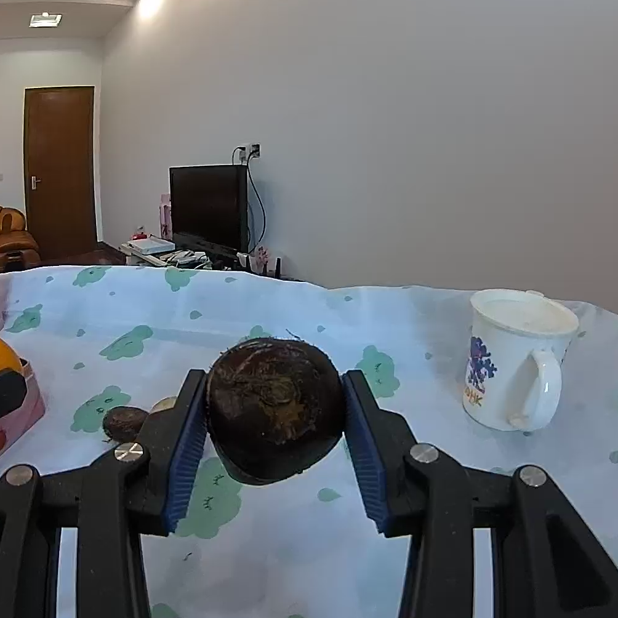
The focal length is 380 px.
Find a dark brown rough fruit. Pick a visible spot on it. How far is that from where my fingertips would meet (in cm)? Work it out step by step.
Where the fingertips would meet: at (276, 386), depth ~ 12.9 cm
Dark brown rough fruit: at (273, 404), depth ~ 10.0 cm
Ahead = object depth - fingertip depth = 10.0 - 12.9 = -2.9 cm
Right of the fingertips ~ -0.1 cm
Down from the fingertips ~ -0.3 cm
Straight-line distance = sqrt(ahead**2 + right**2 + down**2) = sqrt((-2.9)**2 + (-0.1)**2 + (-0.3)**2) = 2.9 cm
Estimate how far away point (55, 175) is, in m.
3.70
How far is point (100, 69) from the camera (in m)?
3.71
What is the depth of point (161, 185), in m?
2.73
